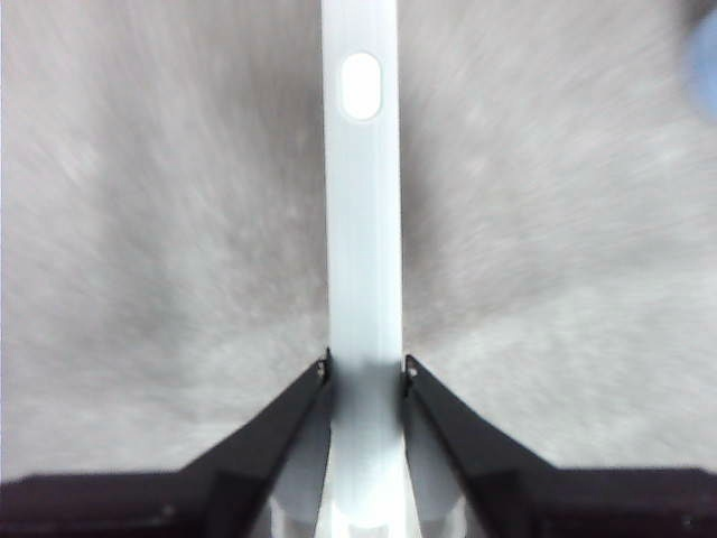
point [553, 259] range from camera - 220 millimetres
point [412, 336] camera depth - 212 millimetres
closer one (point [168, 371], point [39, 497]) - Point [39, 497]
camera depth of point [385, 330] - 118 millimetres
